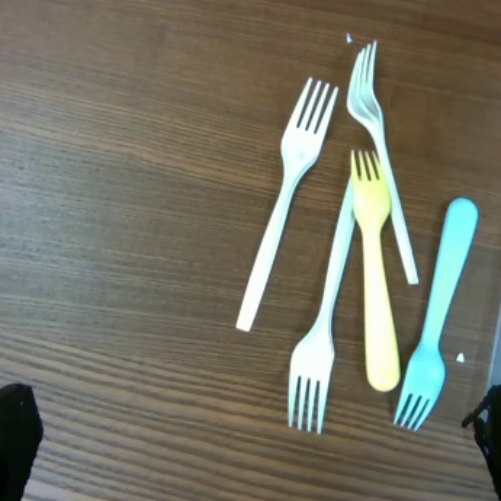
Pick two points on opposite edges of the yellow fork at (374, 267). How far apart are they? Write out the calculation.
True span ~ 15.6 cm
Edge pixels: (368, 153), (382, 391)
Span in the image = sqrt((382 - 368)**2 + (391 - 153)**2) = 238 px
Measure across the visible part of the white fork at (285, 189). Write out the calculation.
True span ~ 17.7 cm
Edge pixels: (239, 329), (322, 82)
Span in the image = sqrt((322 - 239)**2 + (329 - 82)**2) = 261 px
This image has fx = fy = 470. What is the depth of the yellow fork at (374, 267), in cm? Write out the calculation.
Distance = focal length * true span / span in the image = 470 * 15.6 / 238 = 30.8 cm
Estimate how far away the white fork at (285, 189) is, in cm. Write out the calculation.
Distance = focal length * true span / span in the image = 470 * 17.7 / 261 = 31.9 cm
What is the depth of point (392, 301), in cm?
31.1
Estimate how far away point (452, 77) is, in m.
0.335
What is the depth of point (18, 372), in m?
0.286
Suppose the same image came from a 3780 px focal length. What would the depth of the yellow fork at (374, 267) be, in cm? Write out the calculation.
Distance = focal length * true span / span in the image = 3780 * 15.6 / 238 = 247.8 cm
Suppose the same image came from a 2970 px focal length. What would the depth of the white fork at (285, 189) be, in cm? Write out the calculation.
Distance = focal length * true span / span in the image = 2970 * 17.7 / 261 = 201.4 cm
